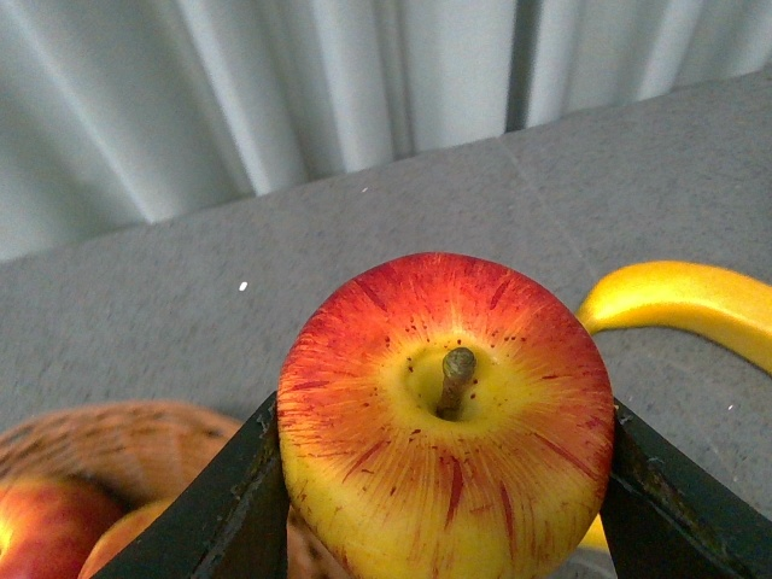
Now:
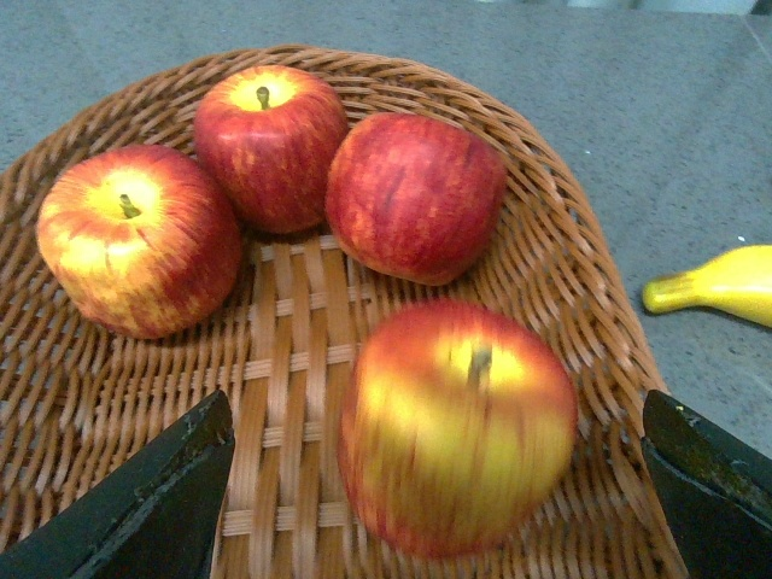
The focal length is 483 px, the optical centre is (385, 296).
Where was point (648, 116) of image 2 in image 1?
hidden
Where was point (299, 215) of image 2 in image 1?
out of view
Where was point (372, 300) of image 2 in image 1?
out of view
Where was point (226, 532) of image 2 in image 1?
out of view
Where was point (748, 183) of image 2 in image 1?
hidden
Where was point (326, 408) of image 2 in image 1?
out of view
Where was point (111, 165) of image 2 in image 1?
out of view
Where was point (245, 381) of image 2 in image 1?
out of view
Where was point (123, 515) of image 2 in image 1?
on the gripper
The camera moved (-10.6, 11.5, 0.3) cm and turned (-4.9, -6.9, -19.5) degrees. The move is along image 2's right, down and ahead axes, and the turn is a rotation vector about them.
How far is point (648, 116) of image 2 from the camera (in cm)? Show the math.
Match in image 1: hidden, so can't triangulate
Depth ≈ 33.4 cm
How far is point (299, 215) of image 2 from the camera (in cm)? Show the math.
Match in image 1: out of view, so can't triangulate
Depth ≈ 21.5 cm
